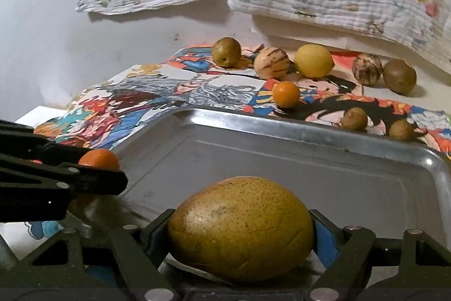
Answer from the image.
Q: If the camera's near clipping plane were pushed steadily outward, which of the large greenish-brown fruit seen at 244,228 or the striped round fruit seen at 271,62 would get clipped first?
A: The large greenish-brown fruit
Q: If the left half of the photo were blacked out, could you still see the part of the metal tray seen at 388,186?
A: Yes
